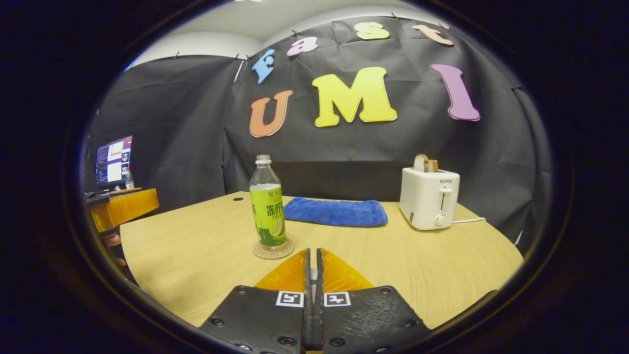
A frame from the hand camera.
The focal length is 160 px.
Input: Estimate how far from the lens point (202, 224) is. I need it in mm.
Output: approximately 394 mm
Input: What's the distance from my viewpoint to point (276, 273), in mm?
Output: approximately 97 mm
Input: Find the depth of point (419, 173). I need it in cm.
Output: approximately 34.1 cm
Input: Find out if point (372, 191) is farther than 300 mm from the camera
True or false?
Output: true
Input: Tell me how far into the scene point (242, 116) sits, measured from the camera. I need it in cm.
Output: approximately 91.3 cm
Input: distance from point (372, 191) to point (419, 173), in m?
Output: approximately 0.279 m
